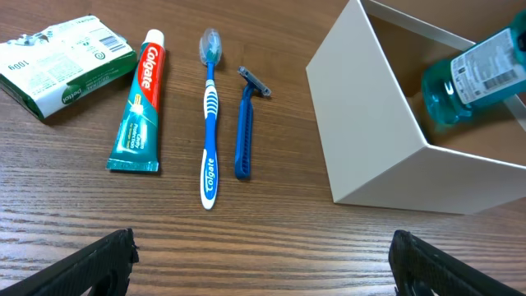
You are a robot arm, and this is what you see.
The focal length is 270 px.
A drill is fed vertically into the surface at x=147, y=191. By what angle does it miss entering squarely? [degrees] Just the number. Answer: 0
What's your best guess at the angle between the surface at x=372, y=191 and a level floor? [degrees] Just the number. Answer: 90
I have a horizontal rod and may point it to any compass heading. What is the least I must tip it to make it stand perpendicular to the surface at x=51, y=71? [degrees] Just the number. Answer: 85
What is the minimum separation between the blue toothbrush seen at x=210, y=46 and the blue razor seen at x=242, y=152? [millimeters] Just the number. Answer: 14
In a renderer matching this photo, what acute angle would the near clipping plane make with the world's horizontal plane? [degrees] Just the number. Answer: 39
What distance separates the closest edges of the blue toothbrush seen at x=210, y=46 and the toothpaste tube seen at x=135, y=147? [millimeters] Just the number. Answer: 31
